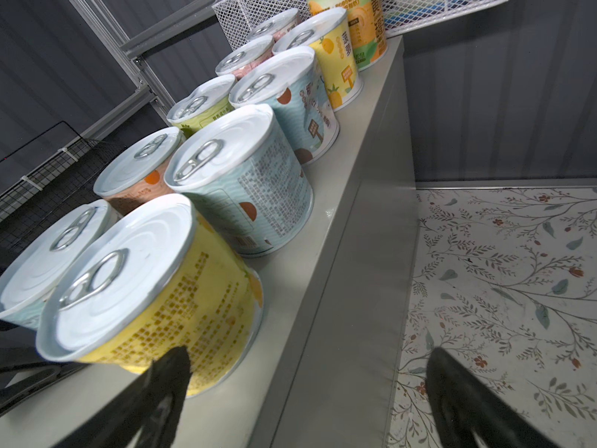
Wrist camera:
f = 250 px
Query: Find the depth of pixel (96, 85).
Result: I'd estimate 641 mm.
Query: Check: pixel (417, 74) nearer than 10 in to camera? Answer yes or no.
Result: No
